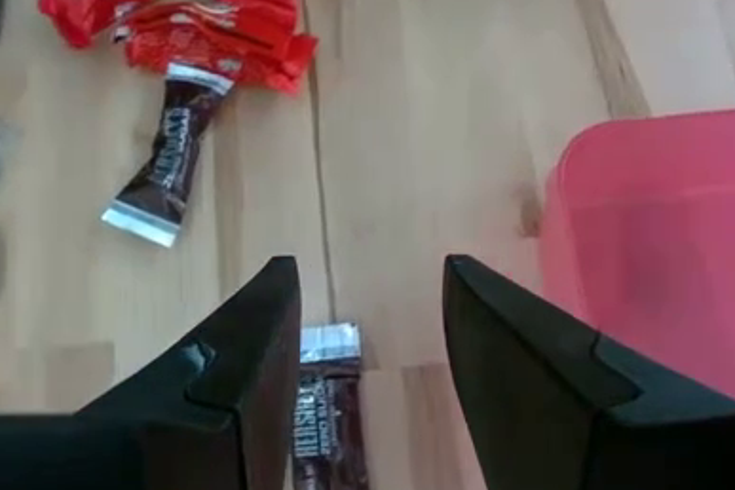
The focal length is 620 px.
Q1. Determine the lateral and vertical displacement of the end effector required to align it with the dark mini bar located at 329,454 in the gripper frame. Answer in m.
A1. 0.009 to the left / 0.113 down

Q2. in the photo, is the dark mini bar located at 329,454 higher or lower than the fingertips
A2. lower

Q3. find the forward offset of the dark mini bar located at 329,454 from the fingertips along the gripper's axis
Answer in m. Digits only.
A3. 0.076

